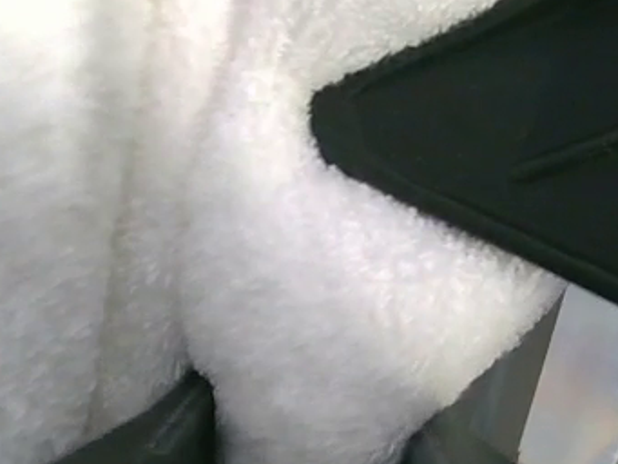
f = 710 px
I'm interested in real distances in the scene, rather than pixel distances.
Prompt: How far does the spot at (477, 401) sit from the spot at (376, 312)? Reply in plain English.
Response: Straight-line distance, the spot at (376, 312) to the spot at (477, 401): 22 centimetres.

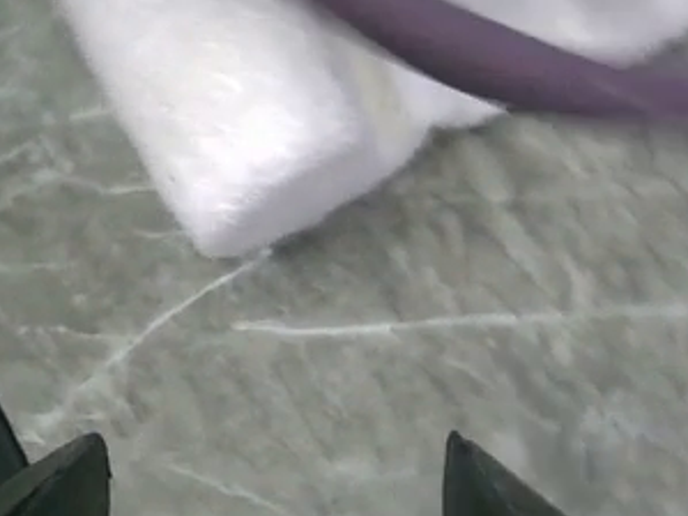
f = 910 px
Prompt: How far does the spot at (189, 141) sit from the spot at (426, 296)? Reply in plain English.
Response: Straight-line distance, the spot at (426, 296) to the spot at (189, 141): 11 centimetres.

